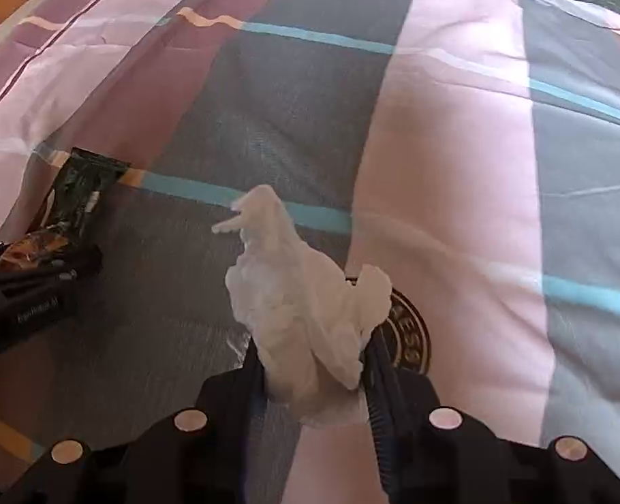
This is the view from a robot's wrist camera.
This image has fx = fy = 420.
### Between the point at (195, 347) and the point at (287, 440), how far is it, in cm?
7

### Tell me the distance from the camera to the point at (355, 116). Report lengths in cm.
31

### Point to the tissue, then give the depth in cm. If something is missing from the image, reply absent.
(305, 317), 11 cm

